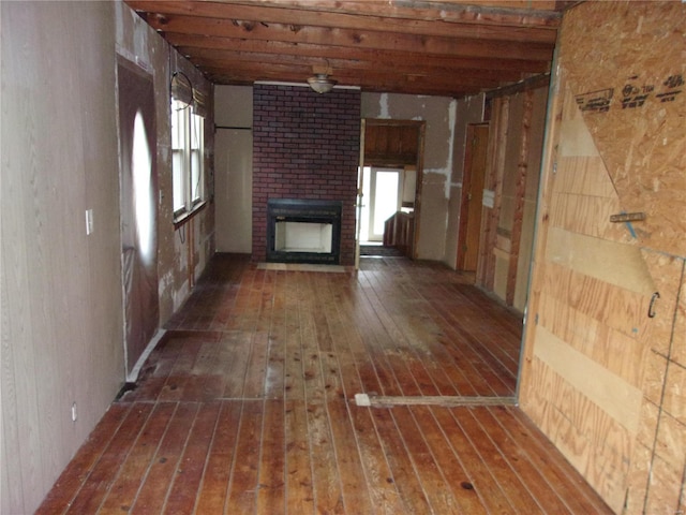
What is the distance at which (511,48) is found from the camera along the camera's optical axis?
4.23m

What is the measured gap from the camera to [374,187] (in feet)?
53.5

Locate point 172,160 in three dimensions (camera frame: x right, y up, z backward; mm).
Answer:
(-1569, 890, -4785)

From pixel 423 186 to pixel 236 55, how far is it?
3.77 metres

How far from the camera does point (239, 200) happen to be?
8016 millimetres

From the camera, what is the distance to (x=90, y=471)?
2.48m

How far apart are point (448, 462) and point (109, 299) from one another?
214 centimetres

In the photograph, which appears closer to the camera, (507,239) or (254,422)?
(254,422)

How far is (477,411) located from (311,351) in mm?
1422

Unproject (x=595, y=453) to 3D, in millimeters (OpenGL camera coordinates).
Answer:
(1226, -950, -2533)

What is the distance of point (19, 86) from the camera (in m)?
1.98

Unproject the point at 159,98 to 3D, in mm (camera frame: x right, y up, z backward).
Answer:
(-1513, 1310, -4293)

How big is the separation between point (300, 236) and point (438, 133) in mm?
2614

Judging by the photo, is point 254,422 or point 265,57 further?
point 265,57

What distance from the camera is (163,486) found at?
2.40 m

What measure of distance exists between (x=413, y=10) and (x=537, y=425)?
2.58 metres

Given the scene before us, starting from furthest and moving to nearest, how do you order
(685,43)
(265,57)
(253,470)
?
1. (265,57)
2. (253,470)
3. (685,43)

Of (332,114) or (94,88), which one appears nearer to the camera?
(94,88)

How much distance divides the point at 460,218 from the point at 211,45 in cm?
427

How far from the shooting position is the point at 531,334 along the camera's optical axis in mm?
3254

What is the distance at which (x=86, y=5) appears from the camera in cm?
264

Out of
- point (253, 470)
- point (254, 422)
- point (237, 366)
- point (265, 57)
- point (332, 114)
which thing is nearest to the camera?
point (253, 470)

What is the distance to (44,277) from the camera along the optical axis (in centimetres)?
221
